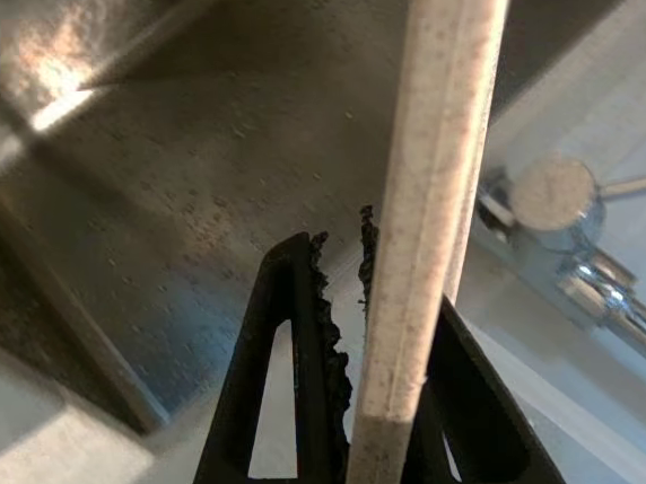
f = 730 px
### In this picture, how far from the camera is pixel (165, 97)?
approximately 0.458 m

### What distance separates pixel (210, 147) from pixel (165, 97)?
approximately 0.045 m

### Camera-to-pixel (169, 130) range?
approximately 0.452 m

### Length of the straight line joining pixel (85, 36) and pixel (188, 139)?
approximately 0.084 m

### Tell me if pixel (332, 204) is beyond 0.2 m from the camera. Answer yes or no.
yes

